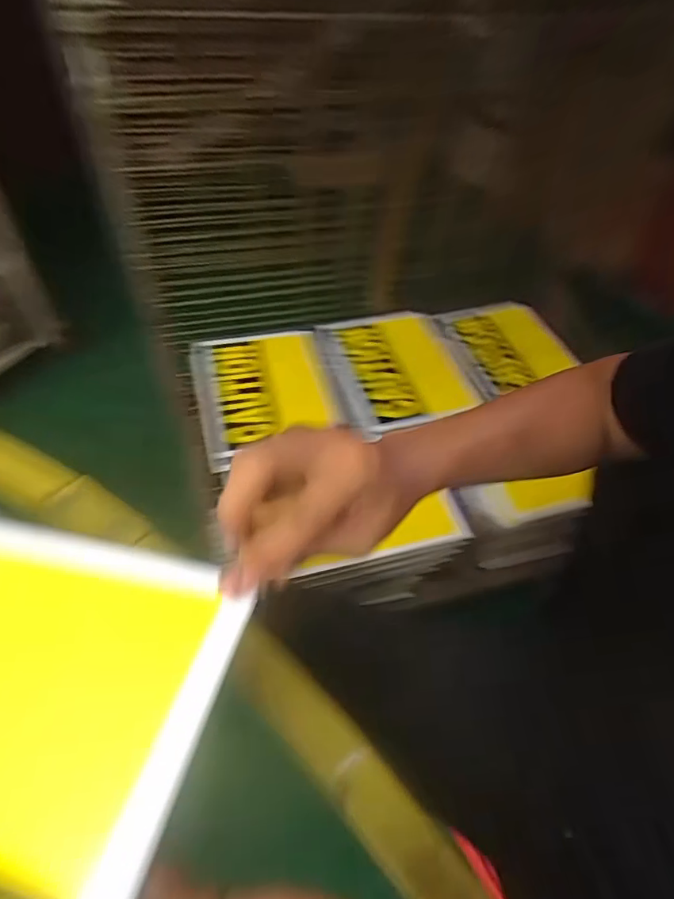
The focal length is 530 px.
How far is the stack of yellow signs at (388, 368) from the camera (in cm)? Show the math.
Endpoints: (334, 386), (449, 351)
Real span ≈ 27.3 cm
Span in pixels = √((449 − 334)² + (386 − 351)²) = 120 px
Depth = focal length × real span ÷ span in pixels = 530 × 27.3 ÷ 120 = 120.6 cm
